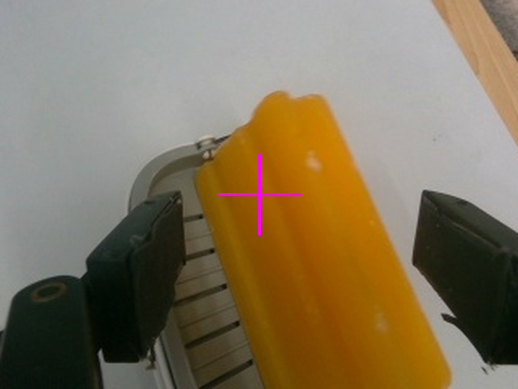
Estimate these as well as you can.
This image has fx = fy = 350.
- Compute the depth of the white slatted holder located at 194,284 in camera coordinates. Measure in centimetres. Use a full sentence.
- The white slatted holder located at 194,284 sits 14.2 cm from the camera.
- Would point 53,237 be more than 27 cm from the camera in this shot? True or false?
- false
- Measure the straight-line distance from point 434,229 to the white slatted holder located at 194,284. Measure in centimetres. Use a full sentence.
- In the real scene, point 434,229 and the white slatted holder located at 194,284 are separated by 9.3 cm, point to point.
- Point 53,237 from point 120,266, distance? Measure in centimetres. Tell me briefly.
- Straight-line distance, point 53,237 to point 120,266: 14.5 cm.
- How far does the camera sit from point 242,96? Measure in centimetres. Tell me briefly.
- Along the camera's viewing axis, point 242,96 is 22.0 cm out.
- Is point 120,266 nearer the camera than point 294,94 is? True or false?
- true
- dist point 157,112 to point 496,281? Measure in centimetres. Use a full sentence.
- In the real scene, point 157,112 and point 496,281 are separated by 19.1 cm, point to point.
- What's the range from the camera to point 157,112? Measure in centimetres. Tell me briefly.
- Point 157,112 is at a depth of 21.1 cm.
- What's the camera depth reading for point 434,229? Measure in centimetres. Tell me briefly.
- The range from the camera to point 434,229 is 8.8 cm.
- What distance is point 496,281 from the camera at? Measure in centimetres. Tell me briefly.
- The camera sees point 496,281 at a depth of 6.8 cm.
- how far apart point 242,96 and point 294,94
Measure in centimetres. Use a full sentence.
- Point 294,94 lies at a distance from point 242,96 of about 3.3 cm.
